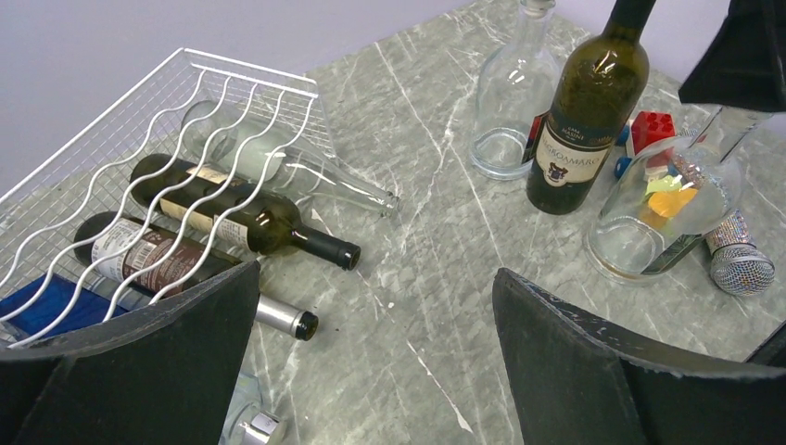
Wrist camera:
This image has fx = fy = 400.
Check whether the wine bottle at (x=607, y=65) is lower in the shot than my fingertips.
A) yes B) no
B)
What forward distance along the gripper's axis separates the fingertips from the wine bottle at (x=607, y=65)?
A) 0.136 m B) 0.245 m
B)
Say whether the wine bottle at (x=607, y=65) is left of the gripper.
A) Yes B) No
B)
